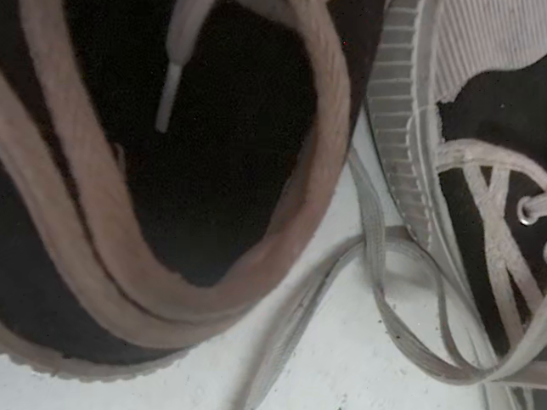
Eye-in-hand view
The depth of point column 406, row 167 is 18.1 cm.
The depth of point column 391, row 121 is 18.0 cm.
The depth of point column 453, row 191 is 18.0 cm.
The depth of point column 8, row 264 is 11.3 cm.
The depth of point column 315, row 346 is 19.7 cm.
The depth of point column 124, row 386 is 17.8 cm.
